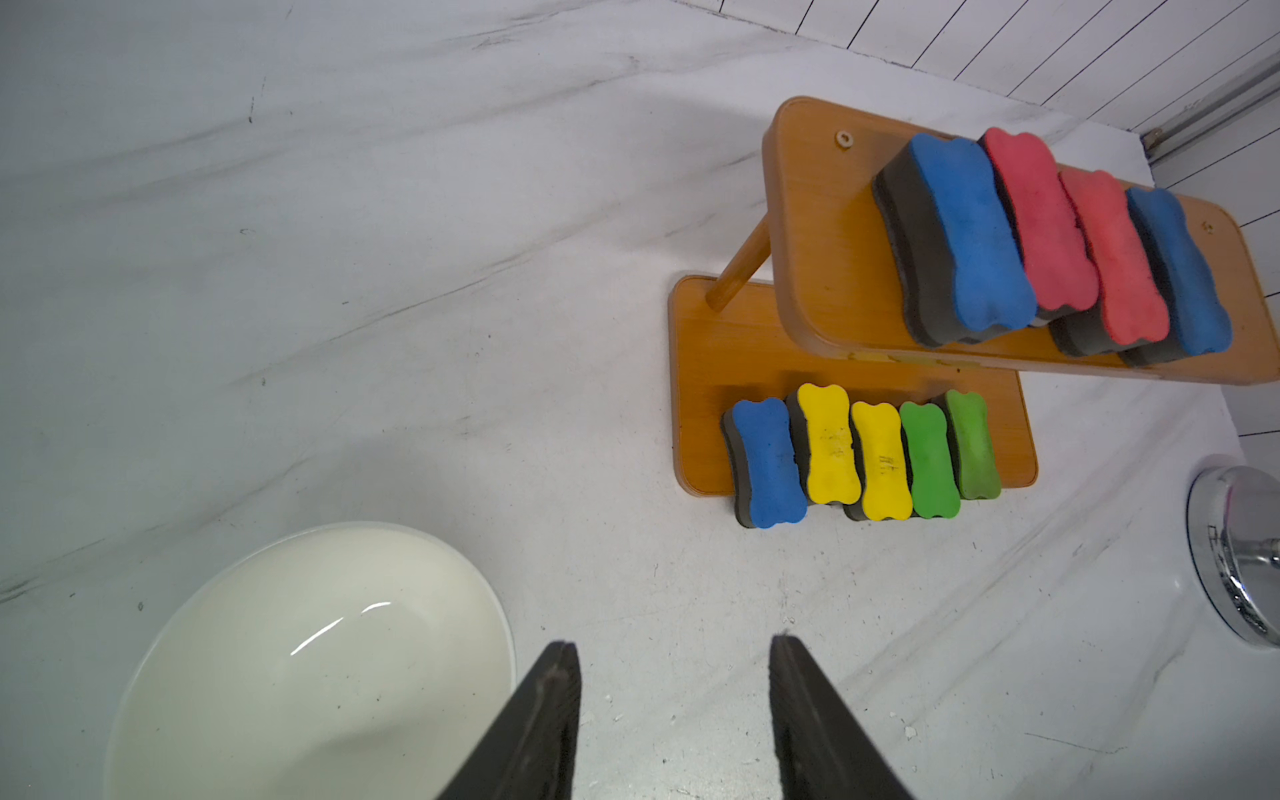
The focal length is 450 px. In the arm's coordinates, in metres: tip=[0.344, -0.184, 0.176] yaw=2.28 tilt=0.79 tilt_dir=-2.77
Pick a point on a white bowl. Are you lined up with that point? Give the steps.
White bowl: at (312, 658)
Spot straight below the gripper: (568, 582)
Offset right in the image ≈ -0.114 m
Offset up in the image ≈ -0.027 m
Image right, in the arm's axes = (cos(yaw), sin(yaw)) = (cos(2.28), sin(2.28)) = (-0.651, 0.759)
Image up, in the arm's axes = (-sin(yaw), cos(yaw)) = (-0.759, -0.651)
Move = offset right * image right + offset up * image up = -0.114 * (-0.651, 0.759) + (-0.027) * (-0.759, -0.651) = (0.095, -0.069) m
Goal = tip + move = (0.344, -0.184) + (0.095, -0.069) = (0.439, -0.253) m
Length of the move = sqrt(0.095^2 + (-0.069)^2) = 0.117 m
Lined up (within 0.02 m)? 0.117 >= 0.02, so no
